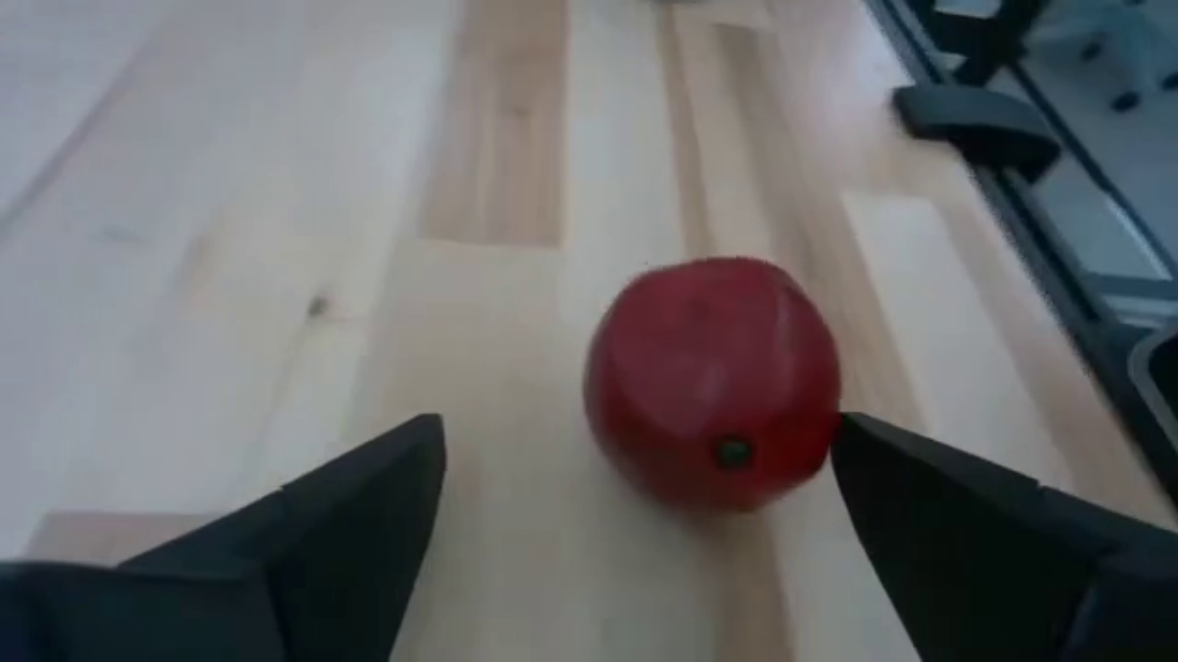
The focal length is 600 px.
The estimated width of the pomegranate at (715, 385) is 0.04 m.
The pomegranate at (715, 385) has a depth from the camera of 0.10 m.
